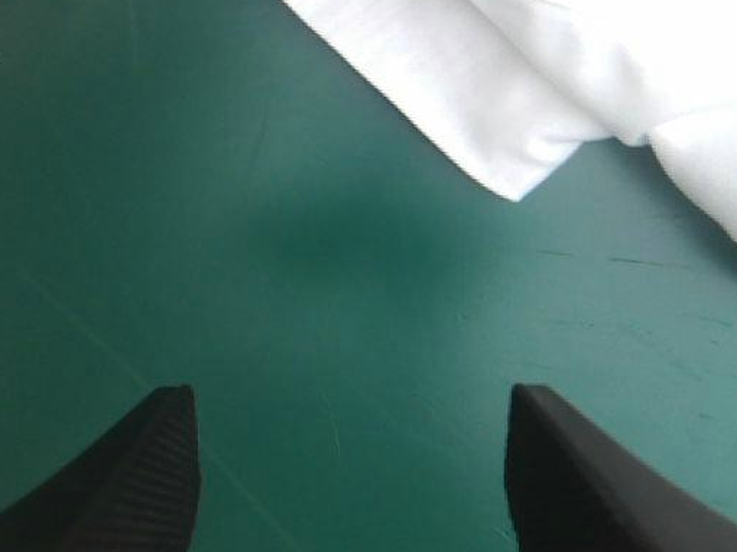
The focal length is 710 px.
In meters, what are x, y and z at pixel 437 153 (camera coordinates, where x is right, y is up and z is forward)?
(0.020, 0.035, 0.205)

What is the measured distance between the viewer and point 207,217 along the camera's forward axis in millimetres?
211

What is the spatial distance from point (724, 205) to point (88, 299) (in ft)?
0.597

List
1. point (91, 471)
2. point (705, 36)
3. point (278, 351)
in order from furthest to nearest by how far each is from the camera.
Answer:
point (278, 351) → point (705, 36) → point (91, 471)

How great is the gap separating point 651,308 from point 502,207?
53 millimetres

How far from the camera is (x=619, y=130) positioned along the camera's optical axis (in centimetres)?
19.2

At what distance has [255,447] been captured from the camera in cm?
22.8

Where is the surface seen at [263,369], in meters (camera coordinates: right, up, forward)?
(-0.033, -0.029, 0.222)

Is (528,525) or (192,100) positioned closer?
(528,525)

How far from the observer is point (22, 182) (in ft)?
0.692

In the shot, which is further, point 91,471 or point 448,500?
point 448,500

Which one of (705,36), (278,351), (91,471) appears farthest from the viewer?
(278,351)

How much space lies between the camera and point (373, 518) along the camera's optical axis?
9.14 inches

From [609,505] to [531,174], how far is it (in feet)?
0.438

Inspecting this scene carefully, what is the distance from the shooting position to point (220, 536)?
0.236 meters

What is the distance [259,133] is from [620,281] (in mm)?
114

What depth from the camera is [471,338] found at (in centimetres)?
21.7

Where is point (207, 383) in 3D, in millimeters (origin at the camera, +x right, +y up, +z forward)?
(-51, -34, 224)

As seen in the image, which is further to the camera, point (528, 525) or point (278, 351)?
point (278, 351)

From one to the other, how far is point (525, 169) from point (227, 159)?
0.086 meters

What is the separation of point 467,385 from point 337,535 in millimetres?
66

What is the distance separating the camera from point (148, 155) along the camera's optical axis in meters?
0.208

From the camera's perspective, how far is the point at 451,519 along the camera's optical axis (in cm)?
23.2
